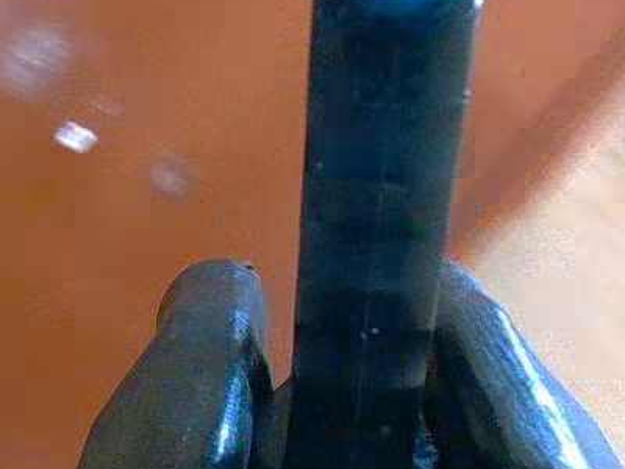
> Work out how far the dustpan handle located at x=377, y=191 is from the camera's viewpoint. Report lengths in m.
0.060 meters
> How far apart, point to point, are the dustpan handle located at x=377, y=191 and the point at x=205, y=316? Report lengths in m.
0.028 meters
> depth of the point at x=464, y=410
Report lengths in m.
0.067 meters
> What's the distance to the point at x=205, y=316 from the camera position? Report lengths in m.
0.075 meters
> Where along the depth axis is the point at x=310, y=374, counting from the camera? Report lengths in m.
0.064 meters
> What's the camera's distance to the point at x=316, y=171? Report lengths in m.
0.061 meters
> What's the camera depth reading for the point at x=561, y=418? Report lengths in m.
0.065 meters
